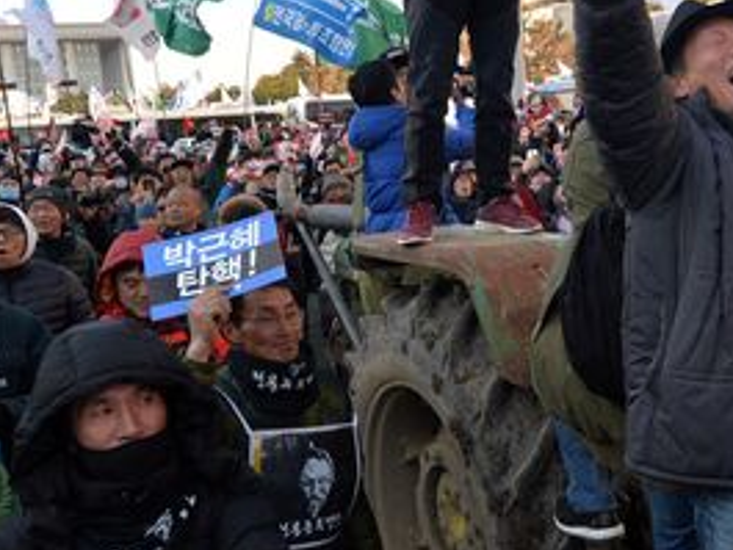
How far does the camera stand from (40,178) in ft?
64.5

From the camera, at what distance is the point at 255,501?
8.06 feet

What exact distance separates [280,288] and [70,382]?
1.03 meters

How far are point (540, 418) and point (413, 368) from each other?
1.80 feet

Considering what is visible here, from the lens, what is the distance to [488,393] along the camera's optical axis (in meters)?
2.98

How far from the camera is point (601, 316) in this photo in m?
2.36

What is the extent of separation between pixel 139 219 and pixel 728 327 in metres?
8.89

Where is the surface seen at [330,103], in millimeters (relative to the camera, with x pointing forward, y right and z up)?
(44904, -1439, 7264)

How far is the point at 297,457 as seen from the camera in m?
3.08

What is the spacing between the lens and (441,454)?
3.38 metres

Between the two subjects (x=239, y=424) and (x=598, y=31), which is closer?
(x=598, y=31)

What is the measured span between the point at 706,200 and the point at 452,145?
324 cm

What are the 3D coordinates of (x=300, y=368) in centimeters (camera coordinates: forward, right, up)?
(324, -18, -27)

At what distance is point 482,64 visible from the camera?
381 centimetres

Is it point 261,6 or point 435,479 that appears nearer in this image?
point 435,479

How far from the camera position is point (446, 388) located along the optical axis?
10.3 ft

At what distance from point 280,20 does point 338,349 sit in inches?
345

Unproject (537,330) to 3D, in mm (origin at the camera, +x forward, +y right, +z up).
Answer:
(2567, 422, -138)

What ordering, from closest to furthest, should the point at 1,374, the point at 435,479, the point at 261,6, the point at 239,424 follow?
1. the point at 239,424
2. the point at 435,479
3. the point at 1,374
4. the point at 261,6

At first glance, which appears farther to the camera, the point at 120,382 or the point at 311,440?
the point at 311,440

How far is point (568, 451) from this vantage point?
9.10ft

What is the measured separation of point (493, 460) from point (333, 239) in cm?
449

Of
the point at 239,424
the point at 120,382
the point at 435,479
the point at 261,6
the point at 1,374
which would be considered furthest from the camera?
the point at 261,6
